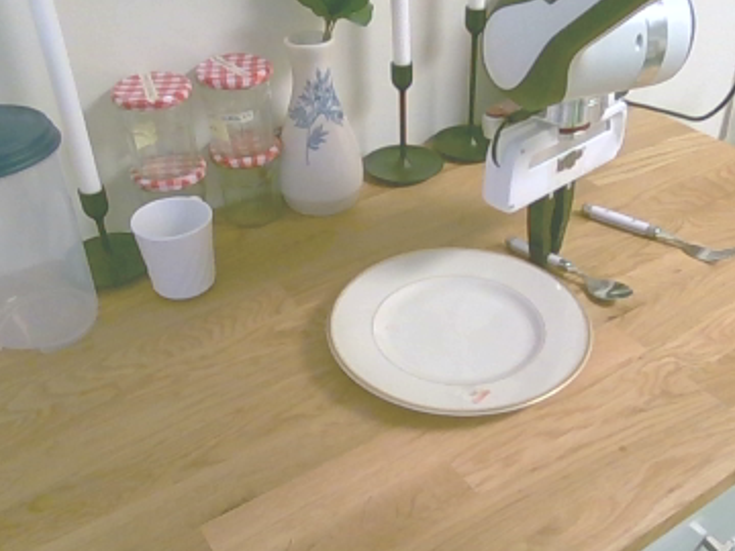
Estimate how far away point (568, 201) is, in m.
0.869
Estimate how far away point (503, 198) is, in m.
0.777
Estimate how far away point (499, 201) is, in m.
0.782
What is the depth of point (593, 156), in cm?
85.4
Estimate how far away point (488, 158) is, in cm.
77.6
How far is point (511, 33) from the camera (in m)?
0.628
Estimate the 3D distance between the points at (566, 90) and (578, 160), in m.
0.202
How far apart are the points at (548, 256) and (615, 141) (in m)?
0.143
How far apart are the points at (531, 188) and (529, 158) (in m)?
0.033
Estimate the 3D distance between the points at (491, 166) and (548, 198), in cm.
9.5
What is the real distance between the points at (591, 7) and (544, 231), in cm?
33.3
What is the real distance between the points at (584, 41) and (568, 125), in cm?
19.2
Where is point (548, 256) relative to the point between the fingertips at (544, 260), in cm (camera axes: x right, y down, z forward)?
0.1, -0.4, -2.0
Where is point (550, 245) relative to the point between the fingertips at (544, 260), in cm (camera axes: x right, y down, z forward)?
0.2, -1.4, -2.6
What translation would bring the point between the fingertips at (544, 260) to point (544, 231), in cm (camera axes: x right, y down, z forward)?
-0.8, -2.9, -3.9
